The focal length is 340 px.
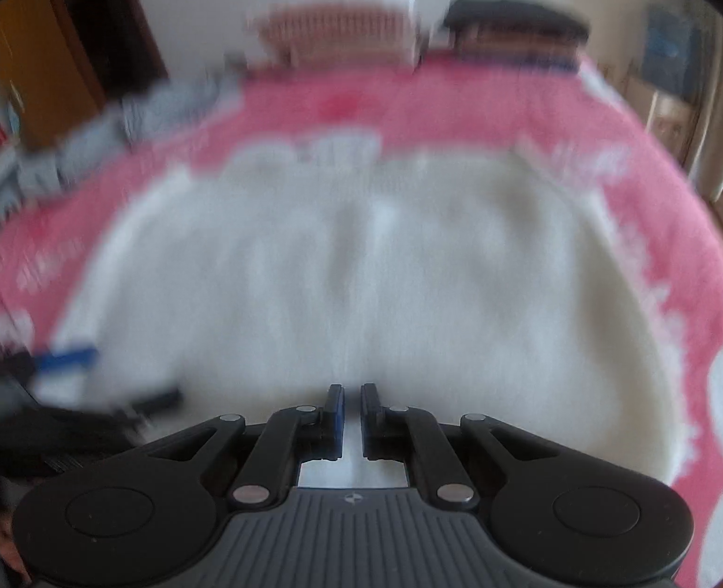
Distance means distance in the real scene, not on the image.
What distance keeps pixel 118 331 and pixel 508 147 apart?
1.278ft

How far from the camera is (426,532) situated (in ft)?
0.148

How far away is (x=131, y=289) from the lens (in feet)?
0.763

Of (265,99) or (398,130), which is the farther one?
(265,99)

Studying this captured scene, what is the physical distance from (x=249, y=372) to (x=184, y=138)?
0.489 meters

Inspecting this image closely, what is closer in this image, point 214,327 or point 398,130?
point 214,327

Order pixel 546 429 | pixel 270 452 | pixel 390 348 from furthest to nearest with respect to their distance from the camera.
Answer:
pixel 390 348
pixel 546 429
pixel 270 452

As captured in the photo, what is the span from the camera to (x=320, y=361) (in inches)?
6.89

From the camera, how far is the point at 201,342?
7.58 inches

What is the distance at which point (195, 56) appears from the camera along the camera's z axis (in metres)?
1.369

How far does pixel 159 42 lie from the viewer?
128.7 centimetres

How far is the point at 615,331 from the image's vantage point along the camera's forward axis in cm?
14.9

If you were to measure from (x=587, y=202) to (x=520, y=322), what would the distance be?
11.3 cm

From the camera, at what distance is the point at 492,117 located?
367mm

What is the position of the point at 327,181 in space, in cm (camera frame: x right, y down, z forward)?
(-2.9, -9.5, 28.5)

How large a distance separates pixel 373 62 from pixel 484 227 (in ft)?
1.568

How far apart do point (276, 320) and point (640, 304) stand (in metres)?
0.207

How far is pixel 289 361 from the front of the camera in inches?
6.97

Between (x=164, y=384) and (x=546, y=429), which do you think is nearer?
(x=546, y=429)

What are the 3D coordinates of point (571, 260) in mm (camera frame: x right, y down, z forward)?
(125, -21, 180)

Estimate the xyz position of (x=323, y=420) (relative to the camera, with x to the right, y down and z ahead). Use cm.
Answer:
(-1.1, 3.6, 9.5)

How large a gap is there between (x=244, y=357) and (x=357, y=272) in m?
0.081

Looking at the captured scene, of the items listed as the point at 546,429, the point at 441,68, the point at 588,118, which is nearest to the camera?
the point at 546,429
